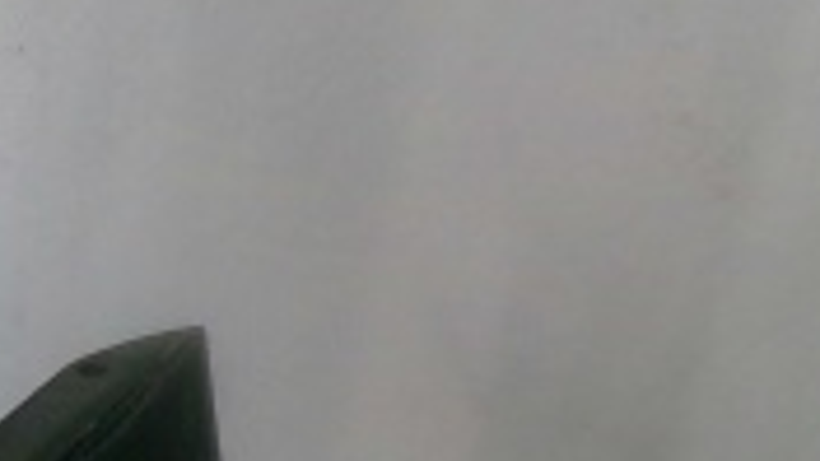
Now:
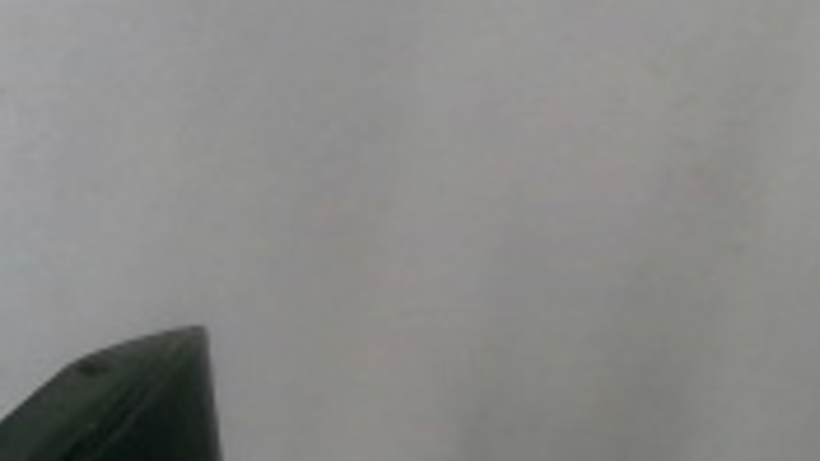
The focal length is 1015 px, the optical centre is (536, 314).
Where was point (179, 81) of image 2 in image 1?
[189, 39]
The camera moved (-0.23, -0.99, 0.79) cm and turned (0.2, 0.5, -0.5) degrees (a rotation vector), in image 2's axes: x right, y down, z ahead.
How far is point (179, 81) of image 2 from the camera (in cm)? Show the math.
Match in image 1: (189, 39)
Lens distortion: small
Without the rotation = (189, 39) rotated by (-0.2, -0.5, 0.5) degrees = (182, 39)
Disparity in y = 39 − 81 = -42 px
Pixels from centre = 39 − 314 = -275 px
Depth = (focal length × move down − pixels from centre × move ahead) / disparity = (1015 × (-0.99) − (-275) × 0.79) / (-42) = (-1004.85 − (-217.25)) / (-42) = -787.6 / (-42) = 18.8 cm
